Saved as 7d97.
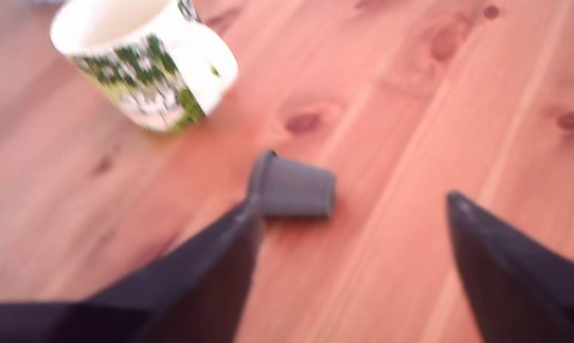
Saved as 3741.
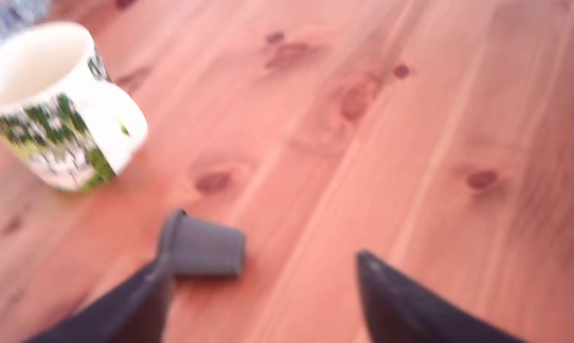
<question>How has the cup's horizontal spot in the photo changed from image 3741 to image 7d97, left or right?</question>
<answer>Right</answer>
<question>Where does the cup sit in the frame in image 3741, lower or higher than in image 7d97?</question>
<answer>Lower</answer>
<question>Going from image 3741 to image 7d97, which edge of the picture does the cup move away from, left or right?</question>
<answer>Left</answer>
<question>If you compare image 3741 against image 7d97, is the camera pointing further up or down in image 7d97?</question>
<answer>Down</answer>
